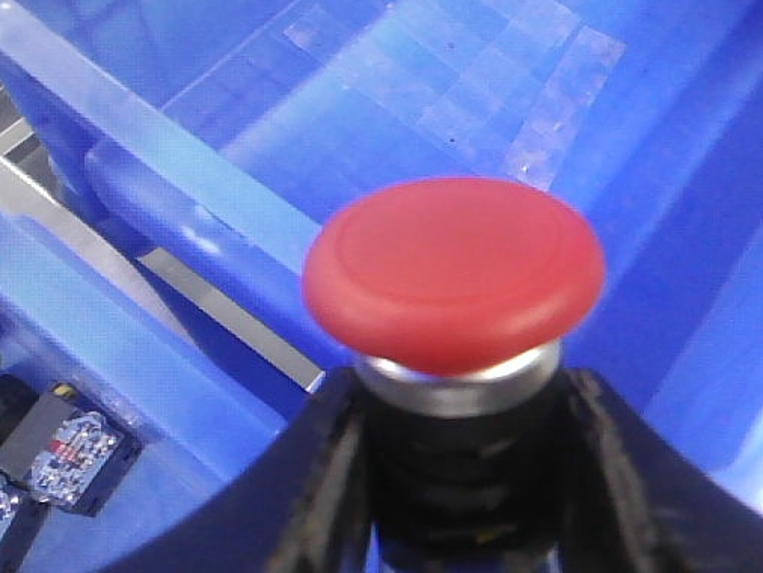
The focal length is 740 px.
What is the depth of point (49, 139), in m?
0.306
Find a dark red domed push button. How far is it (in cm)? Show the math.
Position in the image: (442, 276)
Endpoints: (303, 276), (602, 276)
Size in pixels = 602 - 303 = 299 px
Physical size ~ 3.8 cm
Distance from the camera = focal length * physical size / size in pixels = 740 * 3.8 / 299 = 9.4 cm
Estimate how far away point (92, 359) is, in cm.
18.2
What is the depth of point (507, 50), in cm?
45.8
